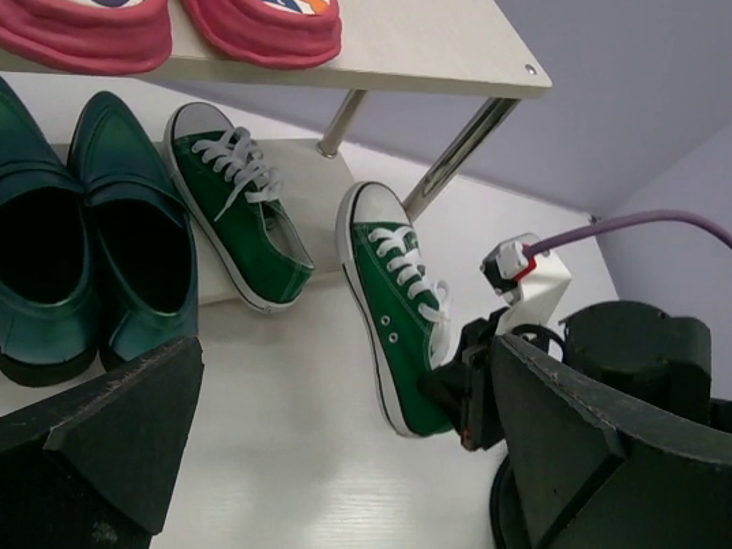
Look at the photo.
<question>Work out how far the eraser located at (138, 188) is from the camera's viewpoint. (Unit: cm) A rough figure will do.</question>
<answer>I'd need a view that shows the eraser, and this one doesn't.</answer>
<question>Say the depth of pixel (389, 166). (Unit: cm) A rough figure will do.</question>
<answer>around 85cm</answer>
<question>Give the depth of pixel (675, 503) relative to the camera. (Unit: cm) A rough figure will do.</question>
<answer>around 6cm</answer>
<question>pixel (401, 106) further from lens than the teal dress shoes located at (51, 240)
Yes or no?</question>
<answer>yes</answer>
